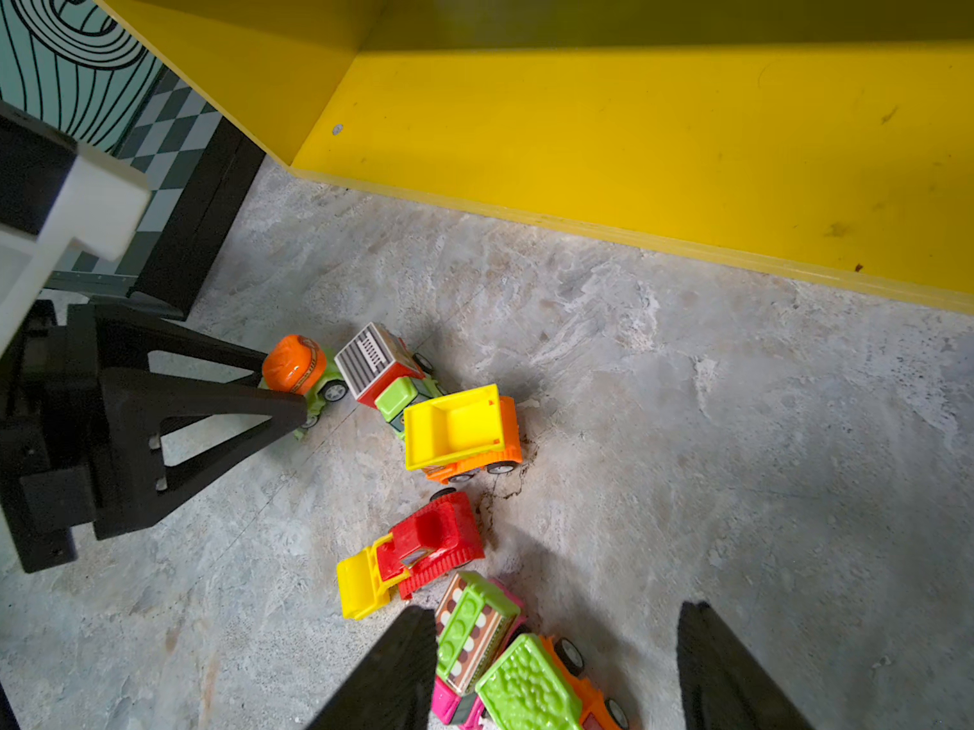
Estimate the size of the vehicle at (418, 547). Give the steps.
Real span ≈ 6.9 cm
Edges: (340, 591), (474, 516)
Apparent span = √((474 − 340)² + (591 − 516)²) = 154 px
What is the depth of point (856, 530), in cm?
14.7
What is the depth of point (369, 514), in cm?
21.8
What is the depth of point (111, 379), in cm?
17.1
